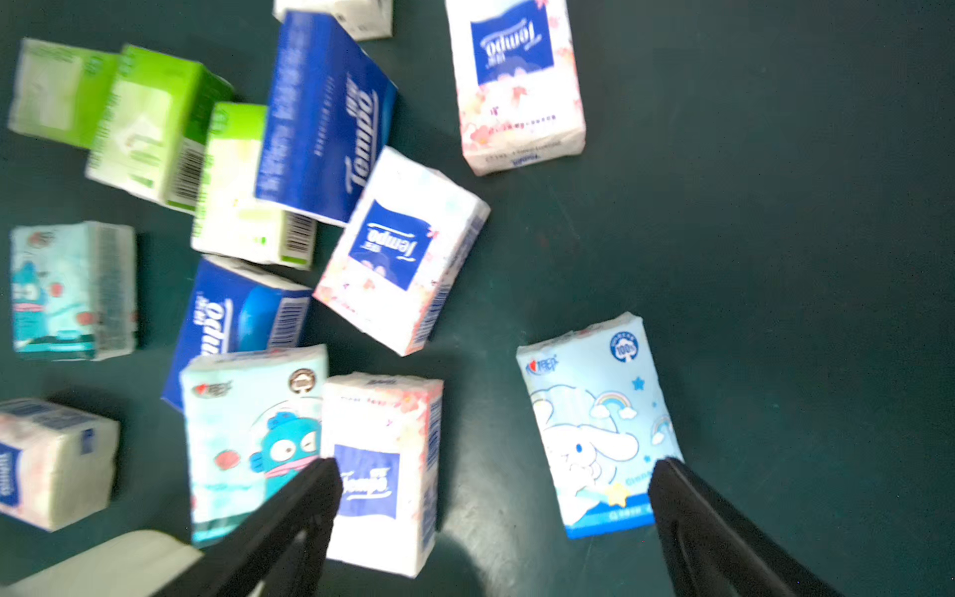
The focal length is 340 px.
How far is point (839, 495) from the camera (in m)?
0.14
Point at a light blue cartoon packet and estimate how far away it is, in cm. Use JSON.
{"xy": [602, 415], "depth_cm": 13.3}
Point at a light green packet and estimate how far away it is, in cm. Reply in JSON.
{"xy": [164, 94], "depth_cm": 18.2}
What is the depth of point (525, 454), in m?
0.17
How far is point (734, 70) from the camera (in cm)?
16.0
